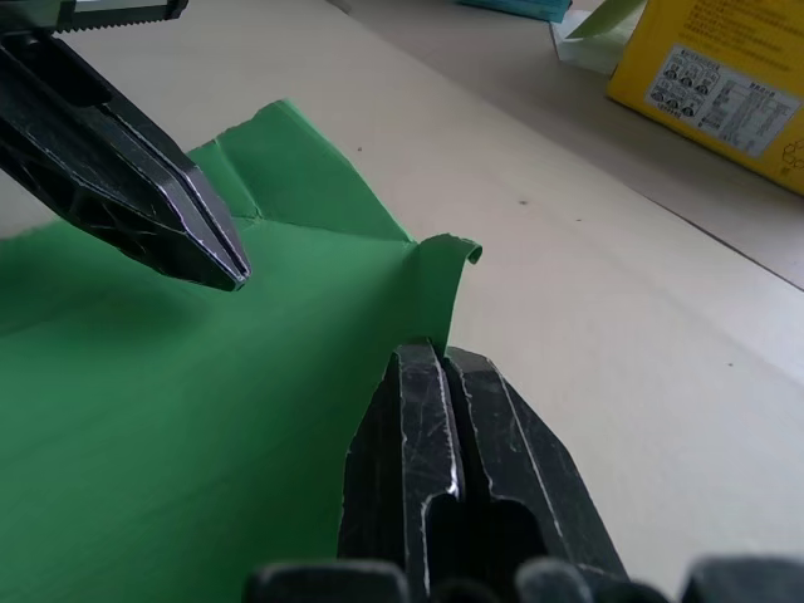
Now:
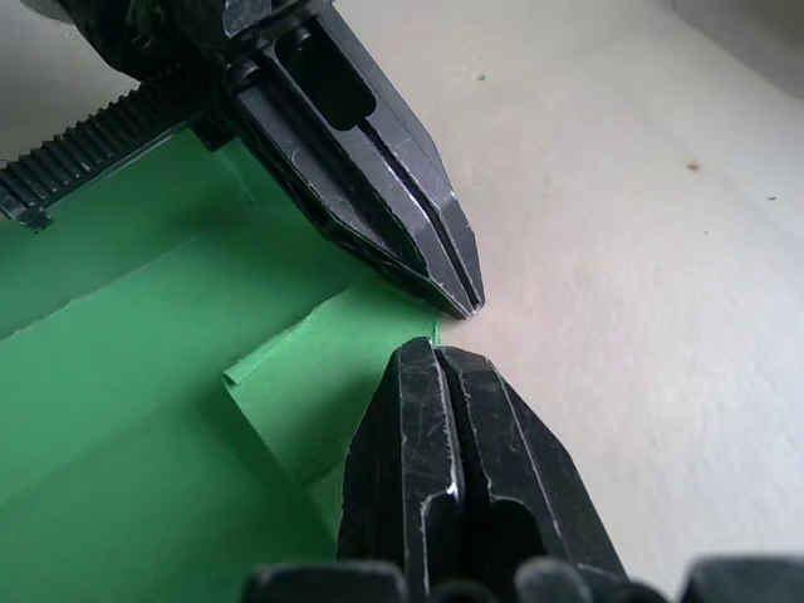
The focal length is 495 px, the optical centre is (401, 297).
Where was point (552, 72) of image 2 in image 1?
[416, 141]
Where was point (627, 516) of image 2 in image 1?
hidden
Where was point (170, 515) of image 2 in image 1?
[145, 501]
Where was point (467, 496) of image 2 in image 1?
on the gripper
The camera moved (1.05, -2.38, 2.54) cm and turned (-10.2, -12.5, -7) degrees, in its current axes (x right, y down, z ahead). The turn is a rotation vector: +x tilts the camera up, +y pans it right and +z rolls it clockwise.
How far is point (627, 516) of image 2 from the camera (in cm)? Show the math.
Match in image 1: hidden, so can't triangulate
Depth by eye ≈ 10.1 cm
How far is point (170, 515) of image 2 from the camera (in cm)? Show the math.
Match in image 1: (145, 501)
Lens distortion: small
With the camera's turn undone = (145, 501) rotated by (10.2, 12.5, 7) degrees = (264, 370)
Shift in y = 370 - 515 = -145 px
Pixels from centre = 370 - 297 = 73 px
Depth = (focal length · move down - pixels from centre · move ahead) / shift = (495 · (-2.38) - 73 · 2.54) / (-145) = (-1178.1 - 185.42) / (-145) = -1363.52 / (-145) = 9.4 cm
